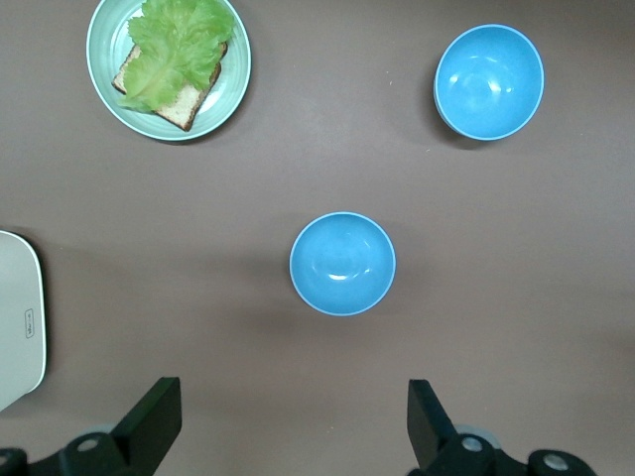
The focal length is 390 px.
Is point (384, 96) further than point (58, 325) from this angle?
No

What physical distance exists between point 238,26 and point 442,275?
0.423 metres

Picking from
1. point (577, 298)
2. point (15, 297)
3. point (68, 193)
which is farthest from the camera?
point (577, 298)

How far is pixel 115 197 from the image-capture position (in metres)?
0.515

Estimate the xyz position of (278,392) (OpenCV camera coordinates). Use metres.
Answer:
(-0.063, 0.222, 0.567)

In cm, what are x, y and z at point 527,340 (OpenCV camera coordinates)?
(30.6, 14.6, 56.5)

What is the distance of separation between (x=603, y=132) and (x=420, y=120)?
0.255 meters

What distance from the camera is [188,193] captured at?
517 millimetres

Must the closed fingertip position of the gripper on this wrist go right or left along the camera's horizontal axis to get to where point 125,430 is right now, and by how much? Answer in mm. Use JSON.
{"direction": "left", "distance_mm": 48}

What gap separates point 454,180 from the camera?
1.723 ft

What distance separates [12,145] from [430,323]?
0.617 meters

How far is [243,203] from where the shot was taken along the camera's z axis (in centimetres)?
52.2

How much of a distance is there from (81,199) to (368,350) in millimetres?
449

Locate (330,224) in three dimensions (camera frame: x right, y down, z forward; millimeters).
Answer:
(13, -23, 507)

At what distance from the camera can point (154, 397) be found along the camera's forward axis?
131 mm

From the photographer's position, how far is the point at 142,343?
0.548 meters

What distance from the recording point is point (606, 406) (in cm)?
58.7

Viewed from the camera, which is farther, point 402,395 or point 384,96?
point 402,395

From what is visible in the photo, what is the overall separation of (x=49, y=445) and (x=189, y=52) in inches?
23.53

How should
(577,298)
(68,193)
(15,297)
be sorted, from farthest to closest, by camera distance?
(577,298) > (68,193) > (15,297)

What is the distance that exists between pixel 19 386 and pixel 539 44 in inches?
32.05

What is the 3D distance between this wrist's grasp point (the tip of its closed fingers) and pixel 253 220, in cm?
38.2

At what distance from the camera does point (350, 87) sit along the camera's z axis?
0.502 m

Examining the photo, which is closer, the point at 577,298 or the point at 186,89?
the point at 186,89

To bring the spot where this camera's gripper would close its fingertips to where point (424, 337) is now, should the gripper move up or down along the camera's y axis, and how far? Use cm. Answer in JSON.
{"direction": "down", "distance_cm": 7.7}

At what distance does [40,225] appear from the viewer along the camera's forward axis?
0.517 metres

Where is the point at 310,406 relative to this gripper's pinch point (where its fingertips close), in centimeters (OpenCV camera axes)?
(-0.5, 18.2, 40.7)
